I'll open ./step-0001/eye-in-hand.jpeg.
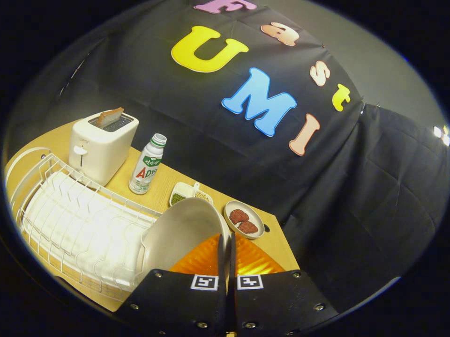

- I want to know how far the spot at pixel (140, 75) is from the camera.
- Around 48 centimetres
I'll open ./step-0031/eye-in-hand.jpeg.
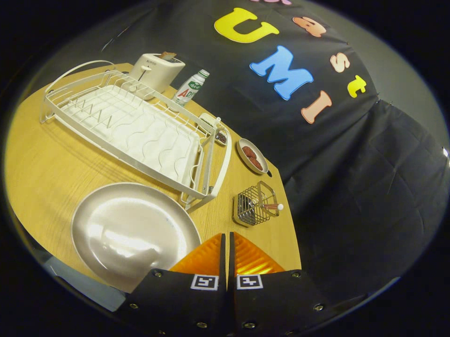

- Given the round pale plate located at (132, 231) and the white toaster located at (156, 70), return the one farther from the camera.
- The white toaster
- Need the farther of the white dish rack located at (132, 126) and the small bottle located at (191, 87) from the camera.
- The small bottle
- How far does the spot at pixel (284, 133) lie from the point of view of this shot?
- Around 95 centimetres
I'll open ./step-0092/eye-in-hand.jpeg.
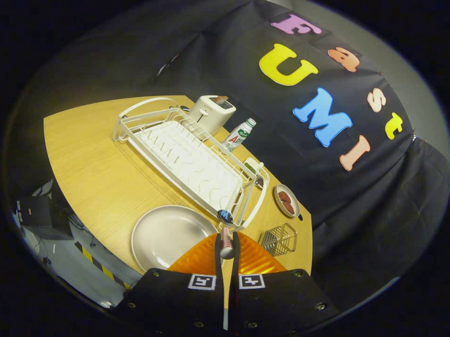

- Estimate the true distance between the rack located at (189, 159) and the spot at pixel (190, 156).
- Around 2 centimetres
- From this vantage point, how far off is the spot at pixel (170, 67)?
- Around 77 centimetres
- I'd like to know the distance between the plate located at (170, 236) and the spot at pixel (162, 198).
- Around 10 centimetres
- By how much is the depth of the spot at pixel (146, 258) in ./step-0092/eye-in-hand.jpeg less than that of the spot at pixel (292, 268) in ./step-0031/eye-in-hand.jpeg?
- 17 centimetres
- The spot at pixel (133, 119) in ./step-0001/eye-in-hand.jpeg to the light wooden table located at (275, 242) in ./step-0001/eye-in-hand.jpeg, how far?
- Around 73 centimetres
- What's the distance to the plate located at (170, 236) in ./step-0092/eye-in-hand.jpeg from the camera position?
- Around 25 centimetres
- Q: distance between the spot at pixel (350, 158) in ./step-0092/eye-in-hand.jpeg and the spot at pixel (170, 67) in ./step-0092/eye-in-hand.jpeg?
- Around 141 centimetres
